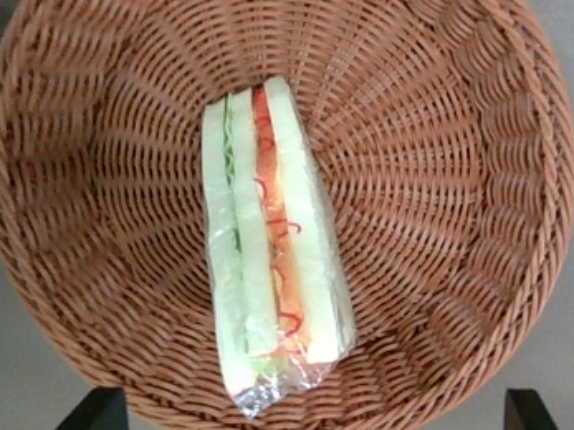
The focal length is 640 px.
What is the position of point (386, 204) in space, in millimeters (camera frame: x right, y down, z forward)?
(54, -6, 346)

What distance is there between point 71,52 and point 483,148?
21.8 cm

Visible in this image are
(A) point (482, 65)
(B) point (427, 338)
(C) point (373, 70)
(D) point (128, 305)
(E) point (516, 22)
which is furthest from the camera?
(D) point (128, 305)

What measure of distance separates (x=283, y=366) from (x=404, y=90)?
15.6 cm

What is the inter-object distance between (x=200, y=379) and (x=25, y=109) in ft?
0.56

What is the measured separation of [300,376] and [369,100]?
14.8 centimetres

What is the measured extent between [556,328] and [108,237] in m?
0.27

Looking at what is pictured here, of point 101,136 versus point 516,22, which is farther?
point 101,136

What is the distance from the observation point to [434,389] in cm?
32.6

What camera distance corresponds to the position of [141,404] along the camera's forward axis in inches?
14.03

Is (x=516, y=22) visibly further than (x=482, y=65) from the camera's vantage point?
No

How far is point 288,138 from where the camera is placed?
0.999 ft

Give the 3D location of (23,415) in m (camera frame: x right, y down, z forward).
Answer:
(-0.166, 0.128, 0.437)

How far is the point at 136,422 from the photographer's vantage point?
1.400ft

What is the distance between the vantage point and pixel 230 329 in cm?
26.5

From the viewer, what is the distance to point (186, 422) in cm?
35.5

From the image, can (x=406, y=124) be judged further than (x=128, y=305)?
No

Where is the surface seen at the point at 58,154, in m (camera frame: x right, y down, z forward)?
(-0.120, -0.032, 0.358)

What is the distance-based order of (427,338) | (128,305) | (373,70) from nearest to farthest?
(373,70) < (427,338) < (128,305)

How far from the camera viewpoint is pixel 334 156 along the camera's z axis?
1.124ft

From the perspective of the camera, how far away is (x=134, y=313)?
37.9 centimetres

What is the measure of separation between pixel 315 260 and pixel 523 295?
108mm

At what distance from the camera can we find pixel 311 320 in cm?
26.6
